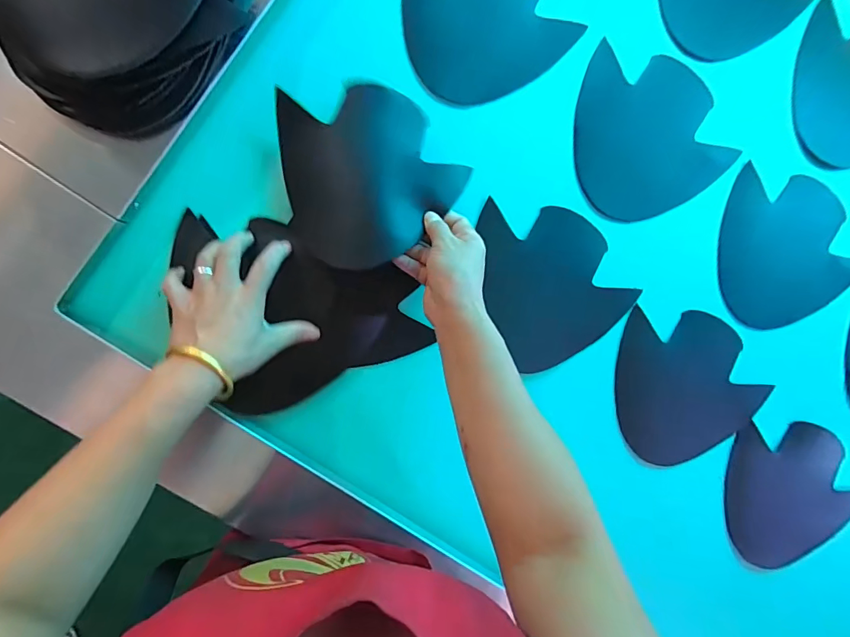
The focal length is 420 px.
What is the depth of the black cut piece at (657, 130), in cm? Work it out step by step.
Edge pixels: (605, 39), (605, 217)
Physical span ≈ 21.0 cm
Apparent span = 217 − 39 = 178 px
Depth = focal length × physical span ÷ apparent span = 420 × 21.0 ÷ 178 = 49.6 cm
